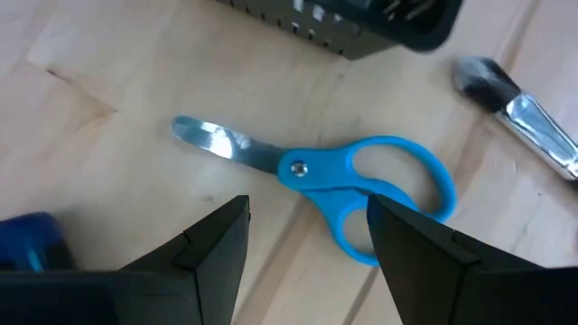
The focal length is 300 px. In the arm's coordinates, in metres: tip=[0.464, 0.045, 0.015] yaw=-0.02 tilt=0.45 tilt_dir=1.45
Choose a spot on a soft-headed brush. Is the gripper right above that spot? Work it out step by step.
Soft-headed brush: pixel (515, 100)
Where the gripper would land: (309, 208)
Error right in the image ≈ 0.092 m
Error up in the image ≈ 0.047 m
Image right, in the arm's axes = (cos(yaw), sin(yaw)) = (cos(-0.02), sin(-0.02)) = (1.000, -0.020)
Image up, in the arm's axes = (-sin(yaw), cos(yaw)) = (0.020, 1.000)
Move = error right · image right + error up · image up = 0.092 · (1.000, -0.020) + 0.047 · (0.020, 1.000) = (0.093, 0.045) m
Target = tip + move = (0.464, 0.045) + (0.093, 0.045) = (0.557, 0.090) m
Distance to move = √(0.093² + 0.045²) = 0.103 m
Lined up (within 0.02 m)? 0.103 ≥ 0.02, so no
